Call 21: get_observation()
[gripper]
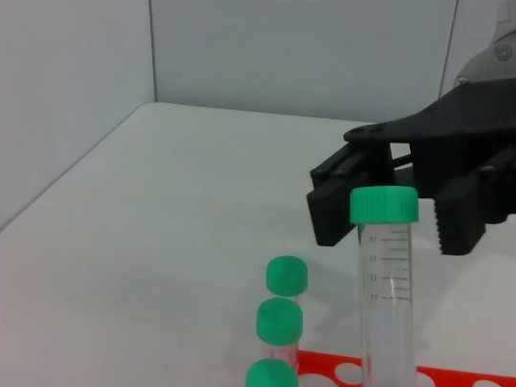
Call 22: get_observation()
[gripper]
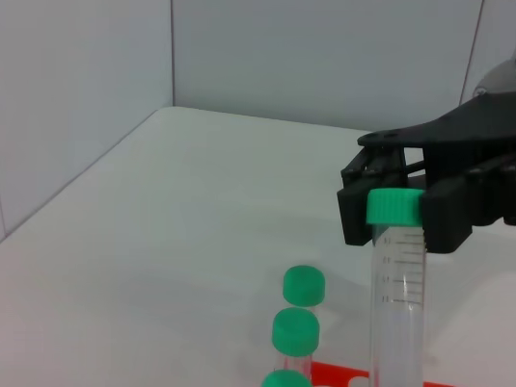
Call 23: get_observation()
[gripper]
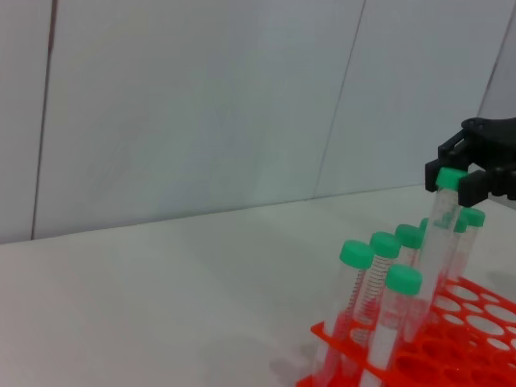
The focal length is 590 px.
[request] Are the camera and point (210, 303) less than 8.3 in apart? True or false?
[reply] False
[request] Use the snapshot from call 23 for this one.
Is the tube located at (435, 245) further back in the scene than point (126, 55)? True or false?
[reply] False
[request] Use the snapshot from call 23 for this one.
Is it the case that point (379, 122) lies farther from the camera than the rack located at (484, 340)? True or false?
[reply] True
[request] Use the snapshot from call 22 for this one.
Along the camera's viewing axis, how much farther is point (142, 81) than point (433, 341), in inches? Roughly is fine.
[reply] Point (142, 81) is 11 in farther back.
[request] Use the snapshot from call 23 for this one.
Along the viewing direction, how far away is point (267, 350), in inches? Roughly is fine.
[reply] The depth is 18 in.
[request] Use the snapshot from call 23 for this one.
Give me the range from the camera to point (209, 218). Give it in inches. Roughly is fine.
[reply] 26 in from the camera.
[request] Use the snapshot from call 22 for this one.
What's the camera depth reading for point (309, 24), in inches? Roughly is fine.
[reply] 29 in from the camera.
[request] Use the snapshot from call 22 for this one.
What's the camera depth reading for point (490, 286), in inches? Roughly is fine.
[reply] Its depth is about 19 in.
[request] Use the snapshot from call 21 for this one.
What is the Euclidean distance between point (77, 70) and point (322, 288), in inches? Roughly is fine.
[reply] Roughly 13 in in a straight line.
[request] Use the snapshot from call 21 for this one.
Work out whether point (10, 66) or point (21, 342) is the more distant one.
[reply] Looks like point (10, 66).
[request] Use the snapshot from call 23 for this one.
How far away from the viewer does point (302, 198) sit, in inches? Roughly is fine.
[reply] That's 31 in.
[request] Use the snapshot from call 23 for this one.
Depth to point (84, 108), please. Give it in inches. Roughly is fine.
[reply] Looks like 21 in.
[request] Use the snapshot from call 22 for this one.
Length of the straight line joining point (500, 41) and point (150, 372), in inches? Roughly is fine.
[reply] Best guess: 22 in.
